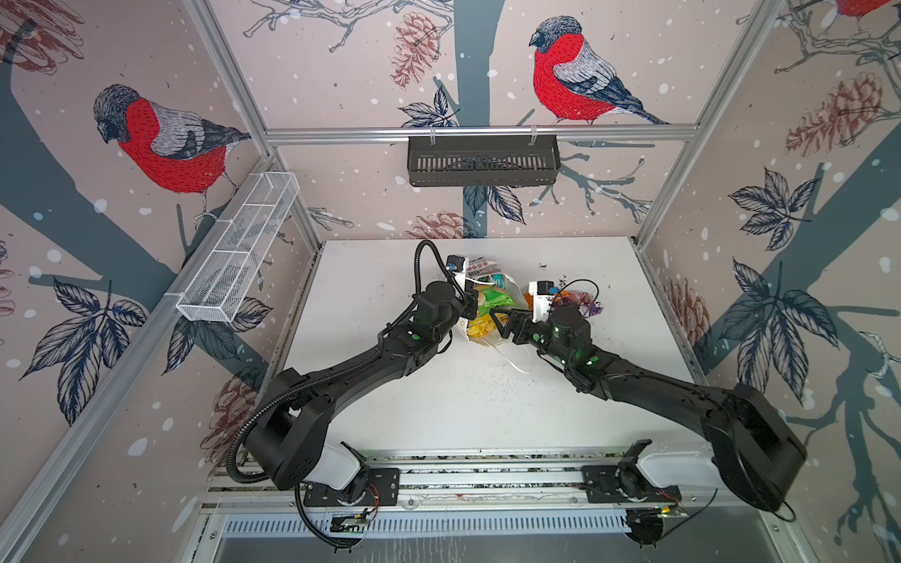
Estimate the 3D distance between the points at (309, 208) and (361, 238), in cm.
20.0
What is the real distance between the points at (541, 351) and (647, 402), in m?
0.223
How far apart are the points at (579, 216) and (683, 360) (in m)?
0.544
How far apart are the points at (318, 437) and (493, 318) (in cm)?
44.0
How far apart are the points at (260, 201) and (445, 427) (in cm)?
74.7
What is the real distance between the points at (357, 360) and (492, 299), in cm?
39.4
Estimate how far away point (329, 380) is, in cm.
46.7
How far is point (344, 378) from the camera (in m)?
0.490
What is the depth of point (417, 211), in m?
1.176
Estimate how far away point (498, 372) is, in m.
0.922
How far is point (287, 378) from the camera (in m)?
0.456
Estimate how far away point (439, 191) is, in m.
1.121
